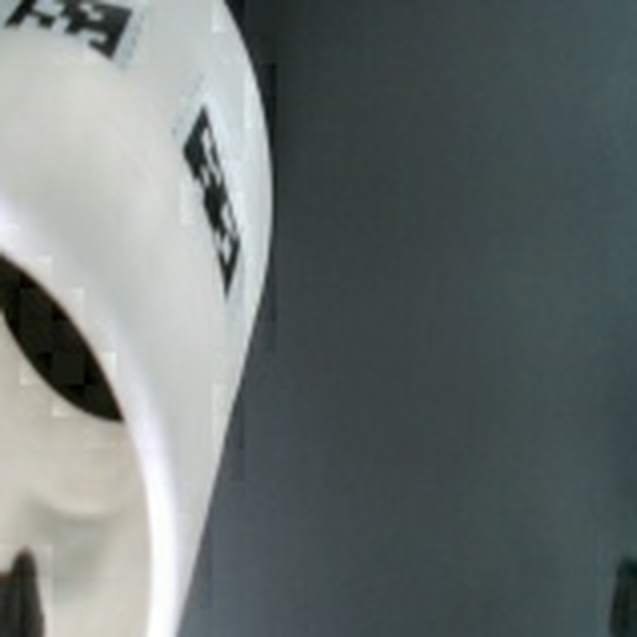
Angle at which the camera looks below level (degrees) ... 68
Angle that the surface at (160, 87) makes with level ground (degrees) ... 78
